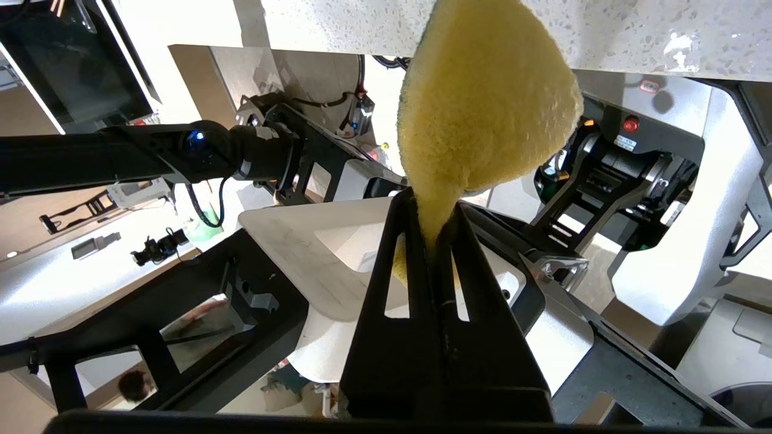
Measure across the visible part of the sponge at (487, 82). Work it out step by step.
Real size ≈ 5.4 cm
Endpoints: (399, 154), (549, 34)
Size in pixels = sqrt((549 - 399)^2 + (154 - 34)^2) = 192 px
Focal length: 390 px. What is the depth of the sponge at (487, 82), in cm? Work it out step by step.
Depth = focal length * real size / size in pixels = 390 * 5.4 / 192 = 11.0 cm
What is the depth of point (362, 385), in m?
0.072
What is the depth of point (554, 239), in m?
0.889
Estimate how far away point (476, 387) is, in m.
0.071
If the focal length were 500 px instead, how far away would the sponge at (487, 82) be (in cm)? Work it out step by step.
Depth = focal length * real size / size in pixels = 500 * 5.4 / 192 = 14.1 cm
